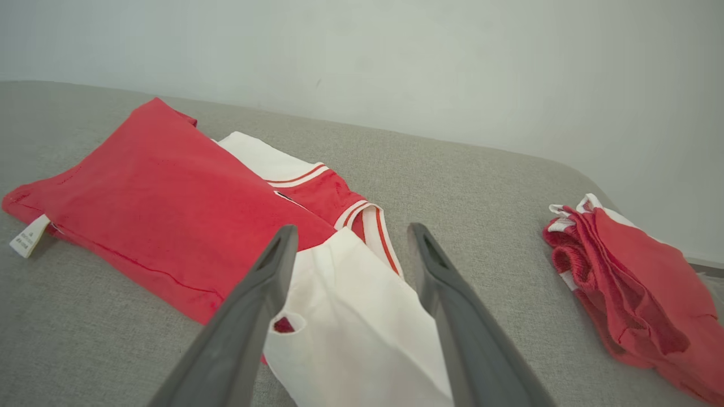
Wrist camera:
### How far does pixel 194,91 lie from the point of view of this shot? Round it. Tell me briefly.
0.56 m.

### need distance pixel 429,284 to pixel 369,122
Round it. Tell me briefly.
~0.53 m

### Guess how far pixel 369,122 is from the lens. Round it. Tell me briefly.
Maybe 0.56 m.

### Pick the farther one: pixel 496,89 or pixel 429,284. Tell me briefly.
I think pixel 496,89.

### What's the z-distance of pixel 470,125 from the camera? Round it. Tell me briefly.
Around 0.54 m.

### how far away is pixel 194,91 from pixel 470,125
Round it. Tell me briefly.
My estimate is 0.56 m.

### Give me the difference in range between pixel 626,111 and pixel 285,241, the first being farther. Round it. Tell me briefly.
Roughly 0.39 m farther from the camera.

